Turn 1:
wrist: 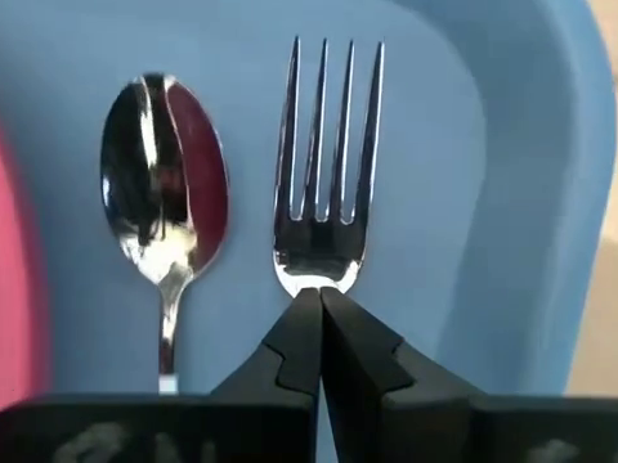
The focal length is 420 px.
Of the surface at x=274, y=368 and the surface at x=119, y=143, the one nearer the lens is the surface at x=274, y=368.
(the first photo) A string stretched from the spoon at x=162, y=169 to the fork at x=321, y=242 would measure 4.6 cm.
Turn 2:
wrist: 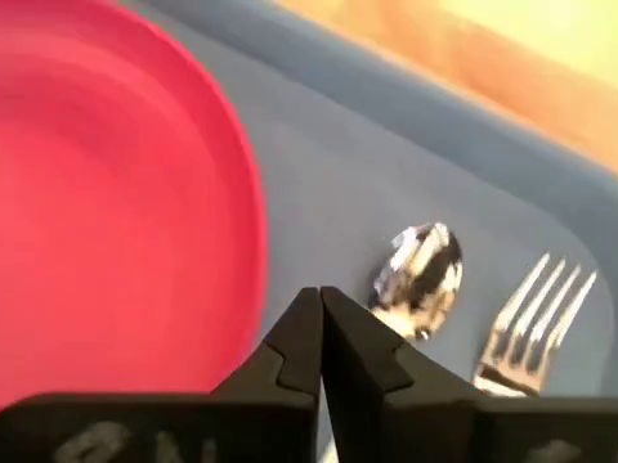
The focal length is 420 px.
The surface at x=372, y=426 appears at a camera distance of 6.2 cm.
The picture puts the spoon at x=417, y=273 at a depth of 16.8 cm.
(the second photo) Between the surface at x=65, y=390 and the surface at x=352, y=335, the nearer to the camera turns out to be the surface at x=352, y=335.
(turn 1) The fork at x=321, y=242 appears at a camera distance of 11.7 cm.
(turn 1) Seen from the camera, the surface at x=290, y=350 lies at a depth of 6.9 cm.
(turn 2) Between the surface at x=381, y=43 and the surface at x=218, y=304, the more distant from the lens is the surface at x=381, y=43.
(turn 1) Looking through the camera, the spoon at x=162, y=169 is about 10.2 cm away.
